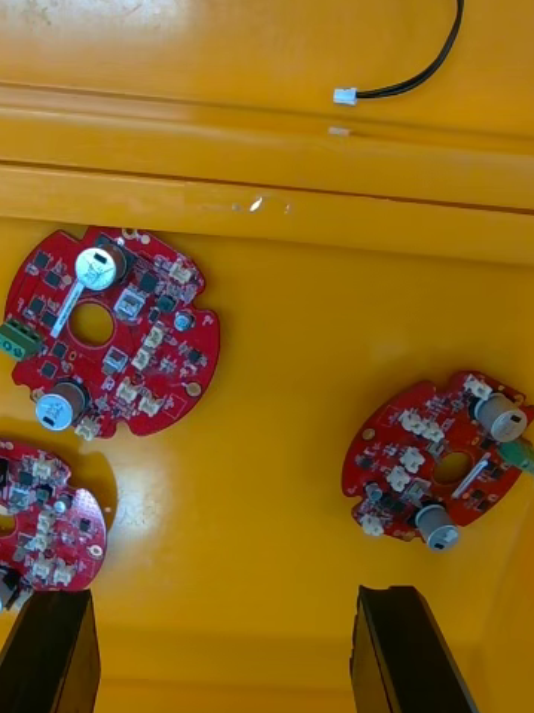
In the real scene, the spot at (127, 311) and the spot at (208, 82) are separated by 9.3 centimetres, point to point.
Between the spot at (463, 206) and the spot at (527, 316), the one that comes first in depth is the spot at (463, 206).
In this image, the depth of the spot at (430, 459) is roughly 26.9 centimetres.
